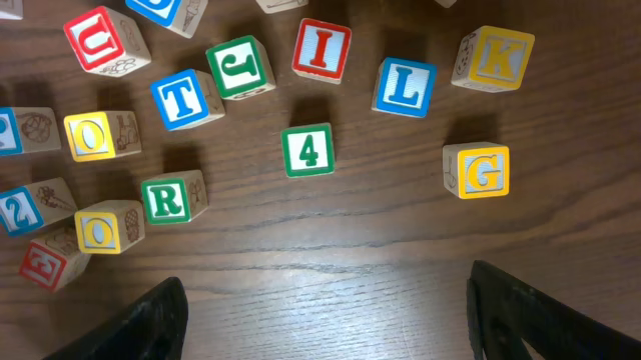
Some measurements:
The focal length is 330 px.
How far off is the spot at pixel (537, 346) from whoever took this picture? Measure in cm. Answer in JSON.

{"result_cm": 6.6}

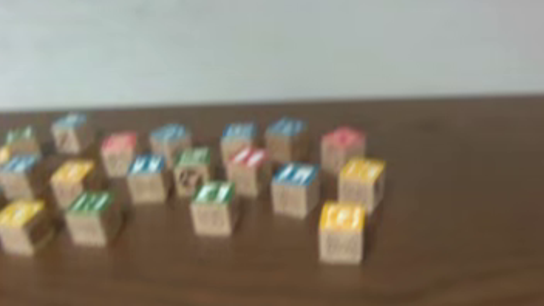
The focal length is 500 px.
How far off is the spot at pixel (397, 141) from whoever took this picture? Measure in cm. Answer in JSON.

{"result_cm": 50.5}

